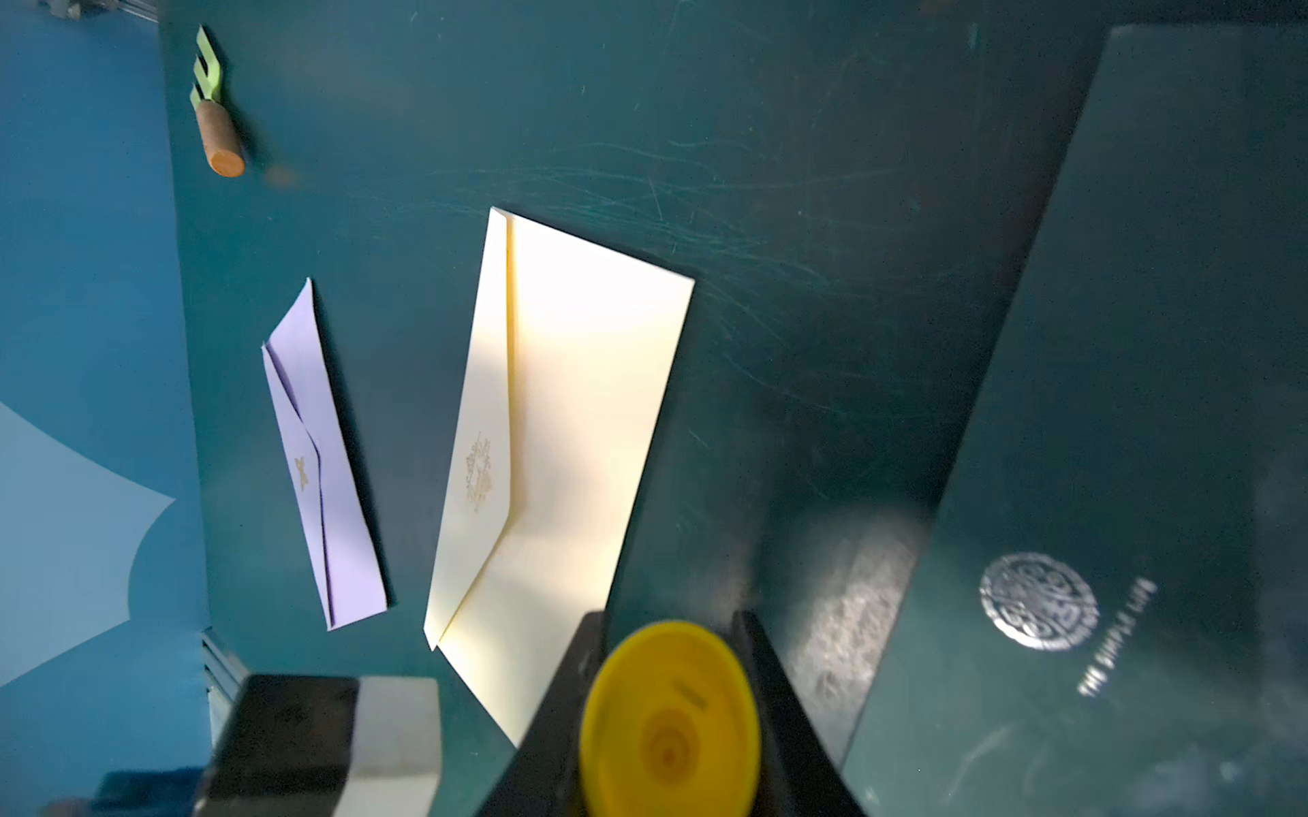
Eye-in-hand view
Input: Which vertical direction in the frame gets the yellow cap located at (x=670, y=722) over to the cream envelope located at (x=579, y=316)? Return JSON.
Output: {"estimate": "up"}
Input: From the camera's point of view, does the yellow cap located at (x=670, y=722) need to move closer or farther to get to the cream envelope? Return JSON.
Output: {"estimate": "farther"}
